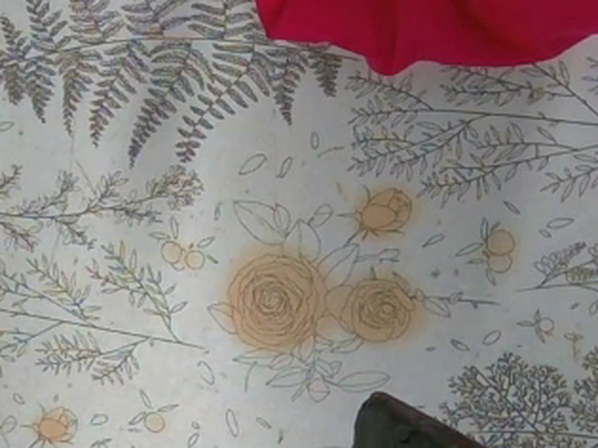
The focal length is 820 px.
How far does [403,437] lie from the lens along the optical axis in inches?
4.96

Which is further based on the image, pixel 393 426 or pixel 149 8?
pixel 149 8

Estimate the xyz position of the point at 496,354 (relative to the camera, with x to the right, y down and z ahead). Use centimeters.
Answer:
(7.6, 5.2, 34.5)

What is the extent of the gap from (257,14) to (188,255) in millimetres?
100

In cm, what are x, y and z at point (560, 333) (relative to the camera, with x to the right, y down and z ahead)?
(9.9, 4.3, 34.3)

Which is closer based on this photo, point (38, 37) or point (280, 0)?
point (280, 0)

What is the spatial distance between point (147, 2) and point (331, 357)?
16.4cm

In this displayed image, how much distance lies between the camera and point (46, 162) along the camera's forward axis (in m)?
0.347

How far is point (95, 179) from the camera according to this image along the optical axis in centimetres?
34.6

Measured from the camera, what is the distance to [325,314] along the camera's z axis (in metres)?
0.347

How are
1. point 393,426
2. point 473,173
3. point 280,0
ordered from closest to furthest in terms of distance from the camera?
1. point 393,426
2. point 280,0
3. point 473,173

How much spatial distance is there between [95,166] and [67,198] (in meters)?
0.019

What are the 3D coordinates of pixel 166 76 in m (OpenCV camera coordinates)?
(-0.055, -0.060, 0.340)

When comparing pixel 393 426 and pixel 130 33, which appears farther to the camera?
pixel 130 33

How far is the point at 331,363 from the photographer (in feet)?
1.146

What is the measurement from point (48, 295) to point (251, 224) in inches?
3.78

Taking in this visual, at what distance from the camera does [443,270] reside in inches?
13.49

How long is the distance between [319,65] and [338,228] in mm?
64

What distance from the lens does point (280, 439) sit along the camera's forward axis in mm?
354

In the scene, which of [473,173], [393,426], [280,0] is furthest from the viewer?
[473,173]

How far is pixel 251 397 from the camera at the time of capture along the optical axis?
0.352 meters

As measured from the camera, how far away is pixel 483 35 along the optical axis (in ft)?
1.020

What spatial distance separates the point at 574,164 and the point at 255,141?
0.119 meters
